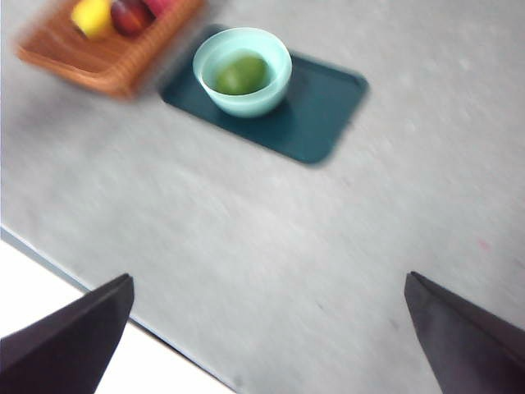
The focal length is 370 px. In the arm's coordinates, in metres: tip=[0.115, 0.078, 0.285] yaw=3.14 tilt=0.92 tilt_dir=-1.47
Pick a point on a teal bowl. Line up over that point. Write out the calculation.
Teal bowl: pixel (223, 47)
Spot straight below the gripper: (306, 373)
Gap right in the image ≈ -0.091 m
Gap up in the image ≈ 0.390 m
Image right, in the arm's axes = (cos(yaw), sin(yaw)) = (cos(3.14), sin(3.14)) = (-1.000, 0.002)
Image up, in the arm's axes = (-sin(yaw), cos(yaw)) = (-0.002, -1.000)
Move = gap right × image right + gap up × image up = -0.091 × (-1.000, 0.002) + 0.390 × (-0.002, -1.000) = (0.090, -0.390) m
New position = tip + move = (0.115, 0.078) + (0.090, -0.390) = (0.205, -0.312) m
Distance to move = √(0.090² + (-0.390)²) = 0.400 m
Lined up already (within 0.02 m)? 0.400 ≥ 0.02, so no
